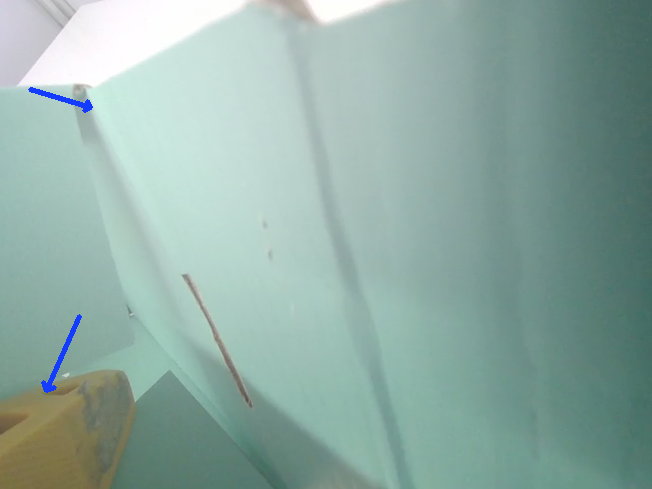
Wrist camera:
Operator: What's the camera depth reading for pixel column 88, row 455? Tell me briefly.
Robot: Somewhere near 8.0 centimetres.
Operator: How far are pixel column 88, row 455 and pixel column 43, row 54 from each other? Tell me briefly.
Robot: roughly 74.3 centimetres
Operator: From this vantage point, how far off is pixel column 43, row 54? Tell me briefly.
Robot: Its depth is about 61.2 centimetres.
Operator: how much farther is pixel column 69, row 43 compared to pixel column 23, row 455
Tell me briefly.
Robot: 53.3 centimetres, approximately.
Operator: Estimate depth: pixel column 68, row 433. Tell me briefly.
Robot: The depth is 7.4 centimetres.
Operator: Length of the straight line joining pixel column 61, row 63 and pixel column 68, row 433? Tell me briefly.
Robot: They're about 67.0 centimetres apart.
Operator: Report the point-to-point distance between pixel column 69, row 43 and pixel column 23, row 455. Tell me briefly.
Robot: Somewhere around 71.9 centimetres.
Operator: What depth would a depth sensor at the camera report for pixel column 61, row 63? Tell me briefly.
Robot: That's 57.0 centimetres.
